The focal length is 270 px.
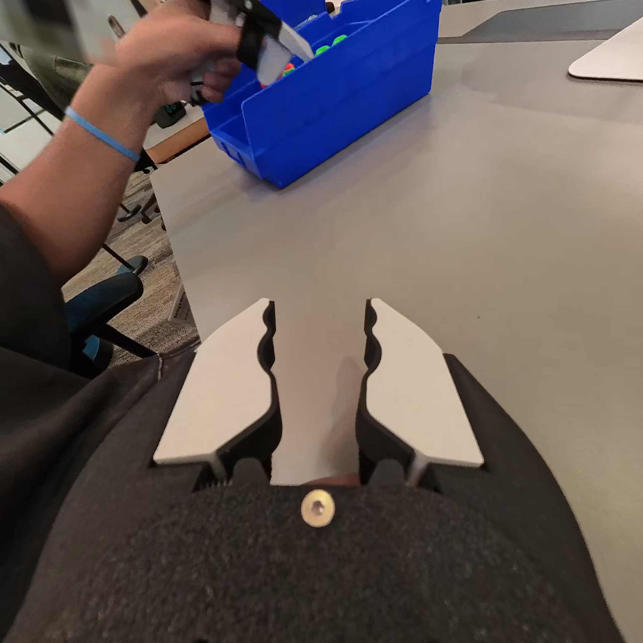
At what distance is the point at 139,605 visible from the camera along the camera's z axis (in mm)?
39

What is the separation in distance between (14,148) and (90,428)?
4.98 meters

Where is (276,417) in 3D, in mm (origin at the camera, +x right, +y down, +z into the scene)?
(-12, 26, 73)

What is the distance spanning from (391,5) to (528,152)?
0.31m

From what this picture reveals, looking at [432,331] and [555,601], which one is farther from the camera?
[432,331]

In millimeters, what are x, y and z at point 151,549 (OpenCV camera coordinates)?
(-28, 37, 44)

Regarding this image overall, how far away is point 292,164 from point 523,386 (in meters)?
0.34

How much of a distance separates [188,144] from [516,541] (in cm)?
80.1

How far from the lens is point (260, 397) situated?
7.5 cm

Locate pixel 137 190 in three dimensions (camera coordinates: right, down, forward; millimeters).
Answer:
(-2003, -1421, 2931)

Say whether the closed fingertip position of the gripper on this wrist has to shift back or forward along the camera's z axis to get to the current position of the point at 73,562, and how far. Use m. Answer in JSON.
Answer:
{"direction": "back", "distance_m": 0.098}

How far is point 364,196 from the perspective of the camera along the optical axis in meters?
0.30

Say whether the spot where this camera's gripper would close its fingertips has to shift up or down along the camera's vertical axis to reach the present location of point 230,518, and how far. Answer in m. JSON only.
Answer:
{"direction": "down", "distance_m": 0.045}

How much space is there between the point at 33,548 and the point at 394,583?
0.866 feet

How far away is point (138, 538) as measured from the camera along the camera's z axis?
4.5 cm

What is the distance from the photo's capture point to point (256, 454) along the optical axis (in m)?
0.07

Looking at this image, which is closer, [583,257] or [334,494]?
[334,494]

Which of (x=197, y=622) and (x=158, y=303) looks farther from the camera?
(x=158, y=303)

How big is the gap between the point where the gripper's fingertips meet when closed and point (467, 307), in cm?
11.1

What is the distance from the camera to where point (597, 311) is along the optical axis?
160 millimetres

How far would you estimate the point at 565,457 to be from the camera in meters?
0.13

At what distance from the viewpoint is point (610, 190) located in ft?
0.67

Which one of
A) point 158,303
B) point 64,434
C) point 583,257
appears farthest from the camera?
point 158,303

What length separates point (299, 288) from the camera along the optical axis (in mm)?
250

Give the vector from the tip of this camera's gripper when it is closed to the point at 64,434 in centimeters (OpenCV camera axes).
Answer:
(-23.5, 11.3, 10.3)

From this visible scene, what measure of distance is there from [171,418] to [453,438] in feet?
0.23

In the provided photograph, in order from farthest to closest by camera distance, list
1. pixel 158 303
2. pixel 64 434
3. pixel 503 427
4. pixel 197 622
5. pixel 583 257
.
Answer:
pixel 158 303, pixel 64 434, pixel 583 257, pixel 503 427, pixel 197 622
